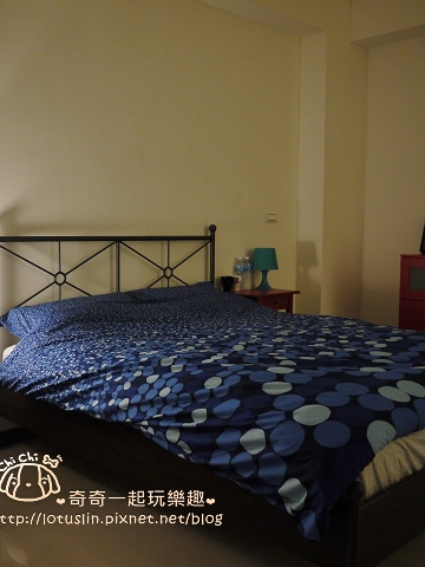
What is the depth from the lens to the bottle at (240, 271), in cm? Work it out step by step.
Edges: (239, 257), (242, 289)
Actual size parallel to the image plane ≈ 22.5 cm
Size in the image = sqrt((242 - 239)^2 + (289 - 257)^2) = 32 px
Focal length ≈ 610 px
Distance = focal length * actual size / size in the image = 610 * 22.5 / 32 = 428.9 cm
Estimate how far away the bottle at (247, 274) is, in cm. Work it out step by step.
Edges: (247, 256), (246, 289)
Actual size parallel to the image plane ≈ 23.7 cm
Size in the image = sqrt((247 - 246)^2 + (289 - 256)^2) = 33 px
Distance = focal length * actual size / size in the image = 610 * 23.7 / 33 = 438.1 cm
